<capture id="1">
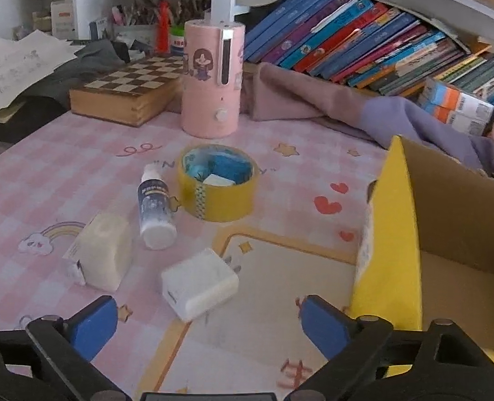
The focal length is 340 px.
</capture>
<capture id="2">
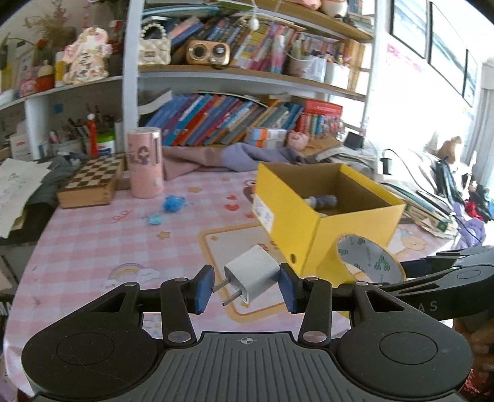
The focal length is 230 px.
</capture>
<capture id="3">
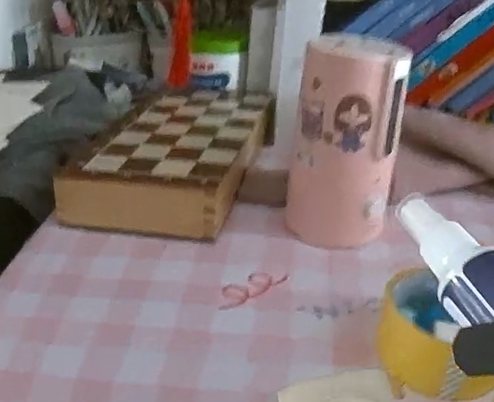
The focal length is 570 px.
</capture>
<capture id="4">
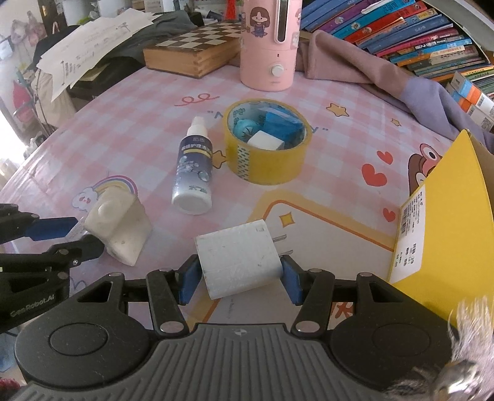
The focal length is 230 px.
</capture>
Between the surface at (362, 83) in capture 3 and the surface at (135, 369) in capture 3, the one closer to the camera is the surface at (135, 369) in capture 3.
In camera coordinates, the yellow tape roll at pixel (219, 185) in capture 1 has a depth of 0.36 meters.
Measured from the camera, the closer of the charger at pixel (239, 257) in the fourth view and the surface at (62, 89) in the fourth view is the charger at pixel (239, 257) in the fourth view.
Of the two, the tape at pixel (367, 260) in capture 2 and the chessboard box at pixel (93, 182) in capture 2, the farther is the chessboard box.
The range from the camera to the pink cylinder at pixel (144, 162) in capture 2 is 0.49 meters.
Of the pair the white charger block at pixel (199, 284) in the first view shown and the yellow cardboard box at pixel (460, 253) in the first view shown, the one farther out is the yellow cardboard box.
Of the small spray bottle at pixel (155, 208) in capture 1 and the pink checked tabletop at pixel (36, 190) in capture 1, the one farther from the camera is the pink checked tabletop.
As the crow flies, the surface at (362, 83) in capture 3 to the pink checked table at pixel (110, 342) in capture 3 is 0.25 meters.
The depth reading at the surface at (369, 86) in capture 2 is 0.81 meters.
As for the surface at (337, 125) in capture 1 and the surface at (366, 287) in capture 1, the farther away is the surface at (337, 125) in capture 1.
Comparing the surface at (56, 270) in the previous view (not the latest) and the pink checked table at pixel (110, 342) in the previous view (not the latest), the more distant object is the surface at (56, 270) in the previous view (not the latest).
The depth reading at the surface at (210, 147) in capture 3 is 0.53 meters.
